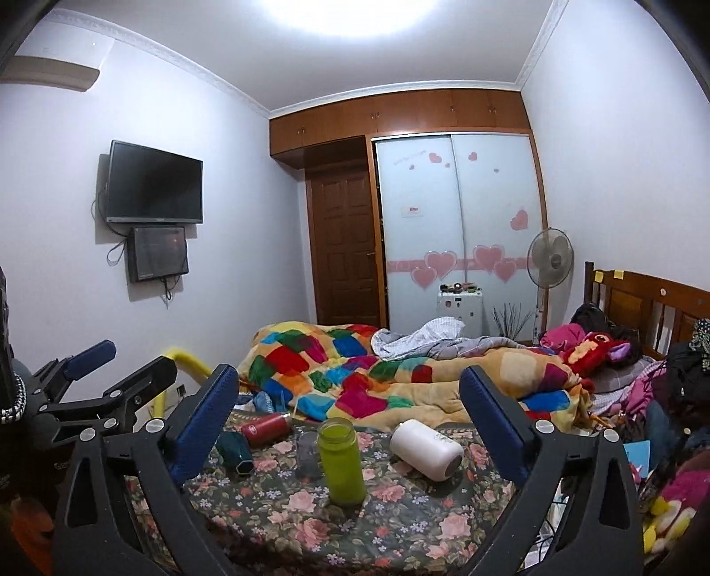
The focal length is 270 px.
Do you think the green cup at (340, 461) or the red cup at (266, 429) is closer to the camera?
That's the green cup.
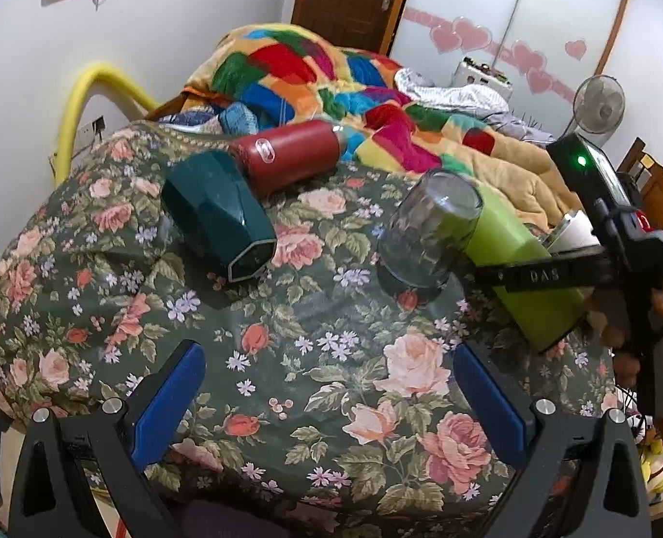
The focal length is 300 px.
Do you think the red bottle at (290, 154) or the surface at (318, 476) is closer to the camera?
That's the surface at (318, 476).
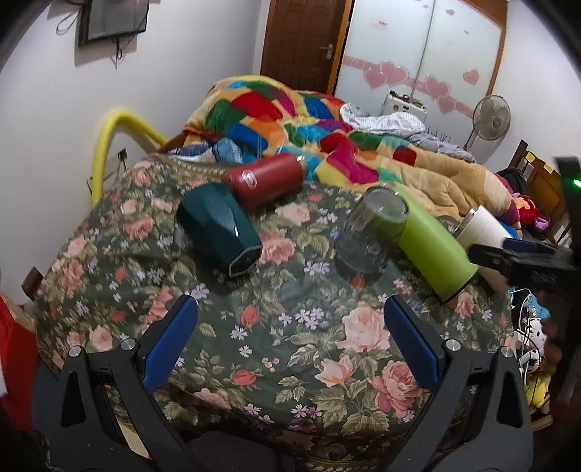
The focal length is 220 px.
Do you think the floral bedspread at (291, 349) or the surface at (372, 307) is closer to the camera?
That's the floral bedspread at (291, 349).
